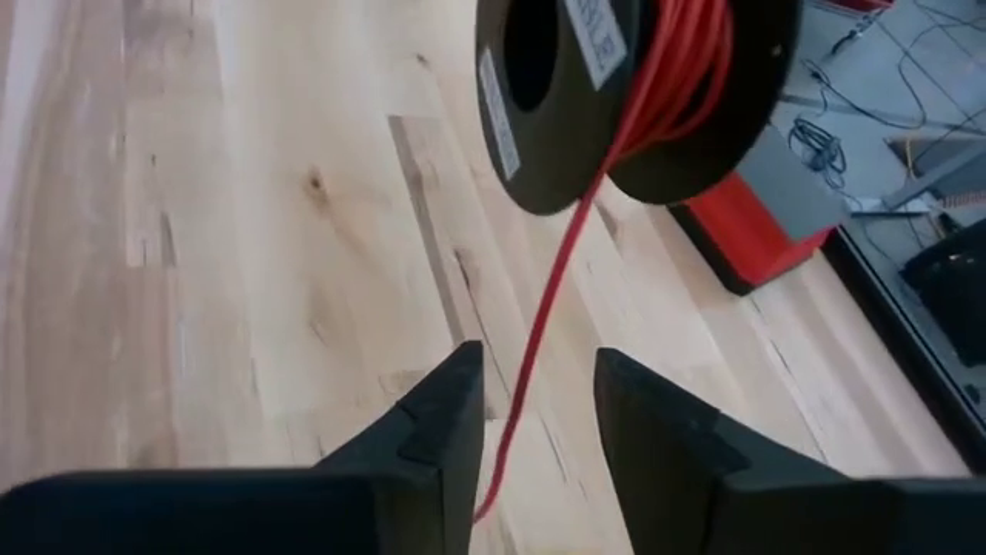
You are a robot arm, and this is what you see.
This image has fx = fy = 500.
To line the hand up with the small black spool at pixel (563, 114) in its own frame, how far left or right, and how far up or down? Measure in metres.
right: 0.002m, then up: 0.052m
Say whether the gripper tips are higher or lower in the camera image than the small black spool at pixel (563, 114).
lower
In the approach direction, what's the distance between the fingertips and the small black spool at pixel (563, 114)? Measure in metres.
0.006m
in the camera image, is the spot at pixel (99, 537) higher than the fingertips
no
